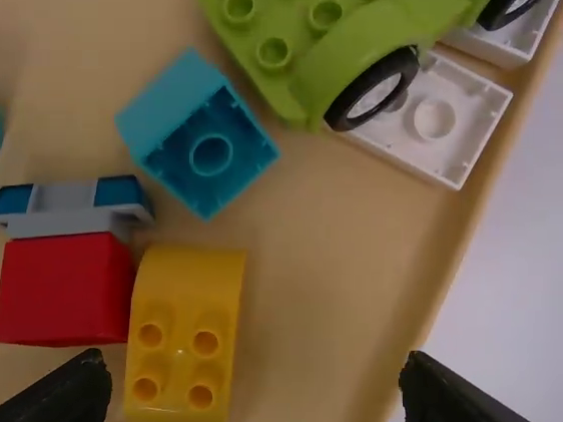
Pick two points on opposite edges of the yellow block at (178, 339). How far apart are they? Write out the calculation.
Actual size ≈ 3.1 cm
Opposite edges: (130, 334), (234, 345)
Size in the image = √((234 - 130)² + (345 - 334)²) = 105 px
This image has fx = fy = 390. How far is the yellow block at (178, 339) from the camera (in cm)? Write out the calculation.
Distance from the camera = focal length · actual size / size in the image = 390 · 3.1 / 105 = 11.5 cm
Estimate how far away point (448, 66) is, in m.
0.11
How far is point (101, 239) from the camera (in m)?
0.11
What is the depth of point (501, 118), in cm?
11.8
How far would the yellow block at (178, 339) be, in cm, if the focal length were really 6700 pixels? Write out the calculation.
Distance from the camera = focal length · actual size / size in the image = 6700 · 3.1 / 105 = 197.8 cm
